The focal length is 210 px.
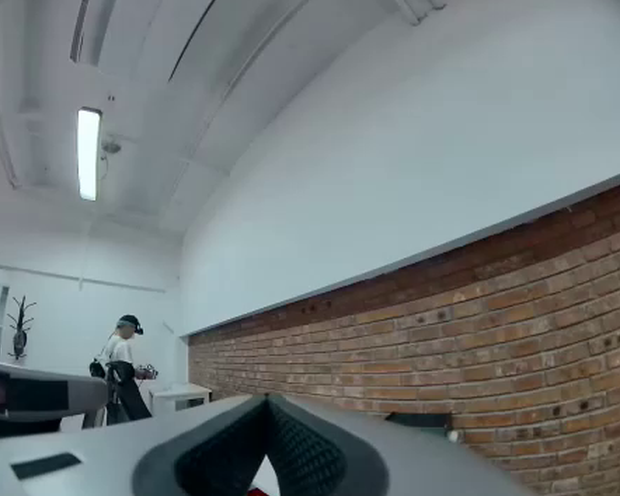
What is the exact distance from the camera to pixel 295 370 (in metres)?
1.149

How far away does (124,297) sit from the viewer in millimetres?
2209

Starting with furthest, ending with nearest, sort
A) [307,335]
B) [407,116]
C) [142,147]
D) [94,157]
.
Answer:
[142,147] → [94,157] → [307,335] → [407,116]

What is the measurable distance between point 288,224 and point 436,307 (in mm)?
921

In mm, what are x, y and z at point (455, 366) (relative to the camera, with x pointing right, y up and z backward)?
(569, -411, -669)

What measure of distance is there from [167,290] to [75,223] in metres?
1.843

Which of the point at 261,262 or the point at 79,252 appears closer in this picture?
the point at 261,262

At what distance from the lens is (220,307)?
1.702 meters

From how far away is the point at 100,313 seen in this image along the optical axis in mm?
1879

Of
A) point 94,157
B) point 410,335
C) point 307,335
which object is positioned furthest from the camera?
point 94,157

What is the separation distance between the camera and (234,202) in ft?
6.638

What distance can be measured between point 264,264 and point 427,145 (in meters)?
1.116

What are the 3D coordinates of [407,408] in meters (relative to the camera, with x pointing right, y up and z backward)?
(0.435, -0.630, -0.707)

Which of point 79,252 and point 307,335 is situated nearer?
point 307,335

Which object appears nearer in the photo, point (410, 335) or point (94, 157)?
point (410, 335)

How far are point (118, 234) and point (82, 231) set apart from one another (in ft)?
1.880

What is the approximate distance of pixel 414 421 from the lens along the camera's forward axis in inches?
24.28

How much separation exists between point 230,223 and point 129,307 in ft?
6.620

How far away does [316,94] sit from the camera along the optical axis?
1531mm

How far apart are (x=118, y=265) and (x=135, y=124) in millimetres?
2003

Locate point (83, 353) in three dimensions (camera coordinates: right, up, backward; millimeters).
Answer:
(-2770, -1197, -1487)

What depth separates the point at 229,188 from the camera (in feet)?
7.309

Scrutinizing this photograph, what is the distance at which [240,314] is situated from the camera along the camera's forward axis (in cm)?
146.3
